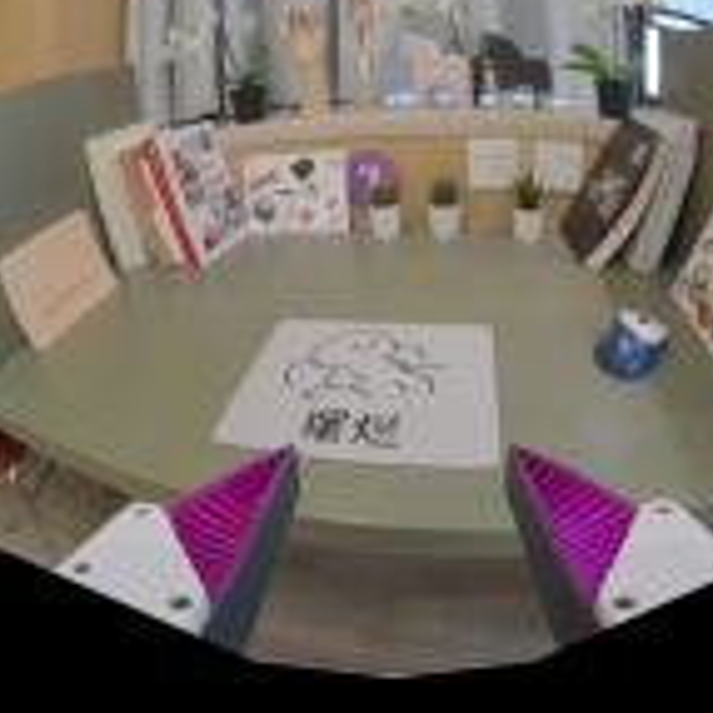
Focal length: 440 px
[request] is point (436, 585) further away than 72cm from cam
[reply] yes
[request] which is deeper point (117, 196) or point (630, 162)
[reply] point (117, 196)
[request] What depth would a depth sensor at the camera report for point (72, 341) in centimetres? Just the number.
[reply] 55.6
